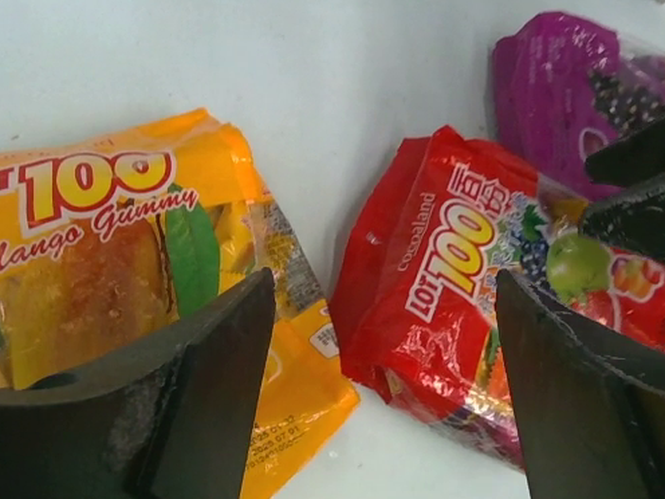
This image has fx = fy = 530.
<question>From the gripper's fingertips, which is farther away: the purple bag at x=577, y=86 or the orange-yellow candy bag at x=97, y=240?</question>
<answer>the purple bag</answer>
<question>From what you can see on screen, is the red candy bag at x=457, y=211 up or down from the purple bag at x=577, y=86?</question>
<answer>down</answer>
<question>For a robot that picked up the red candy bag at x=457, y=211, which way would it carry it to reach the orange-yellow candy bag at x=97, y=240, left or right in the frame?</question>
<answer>left</answer>
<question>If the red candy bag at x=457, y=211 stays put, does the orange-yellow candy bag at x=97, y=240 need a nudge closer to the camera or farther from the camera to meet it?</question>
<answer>farther</answer>
